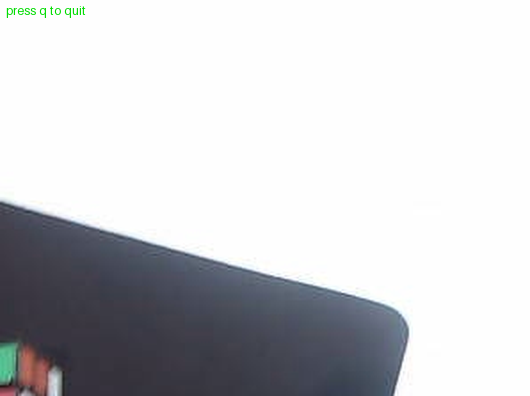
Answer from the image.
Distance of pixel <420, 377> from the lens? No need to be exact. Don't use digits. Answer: Forty centimetres
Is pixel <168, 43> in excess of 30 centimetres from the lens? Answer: Yes
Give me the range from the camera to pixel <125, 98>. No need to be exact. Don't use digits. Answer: Forty-seven centimetres
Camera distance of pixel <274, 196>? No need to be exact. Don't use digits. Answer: Forty-four centimetres
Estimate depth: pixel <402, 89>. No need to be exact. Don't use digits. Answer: Forty-seven centimetres
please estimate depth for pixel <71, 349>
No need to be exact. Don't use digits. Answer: Forty-one centimetres
